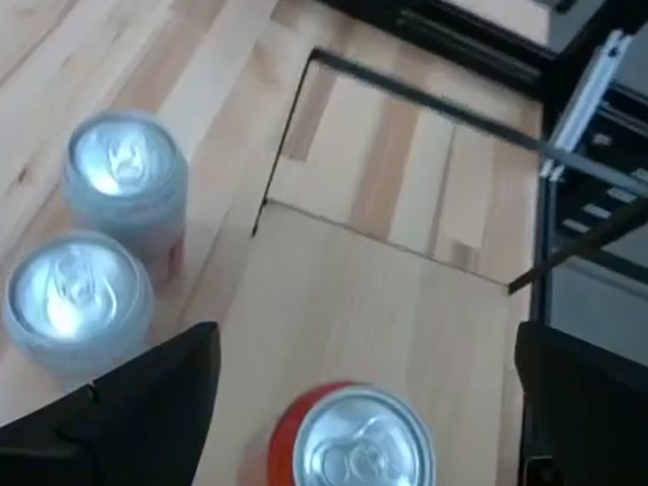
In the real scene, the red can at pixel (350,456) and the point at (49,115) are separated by 36.7 cm, point to point.
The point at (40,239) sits 35.0 cm from the camera.
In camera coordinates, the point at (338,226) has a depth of 38.2 cm.
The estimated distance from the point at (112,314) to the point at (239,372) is 10.1 cm.
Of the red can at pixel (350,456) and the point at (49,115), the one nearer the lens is the red can at pixel (350,456).
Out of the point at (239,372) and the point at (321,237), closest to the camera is the point at (239,372).
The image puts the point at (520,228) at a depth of 49.2 cm.
